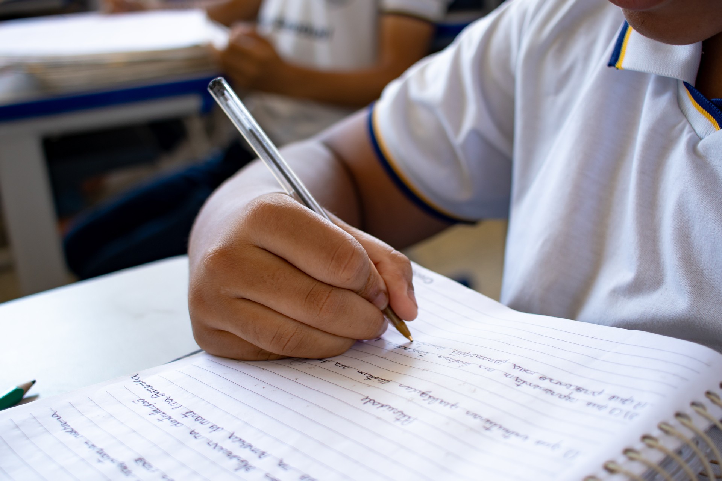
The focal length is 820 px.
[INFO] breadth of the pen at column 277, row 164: 6 mm
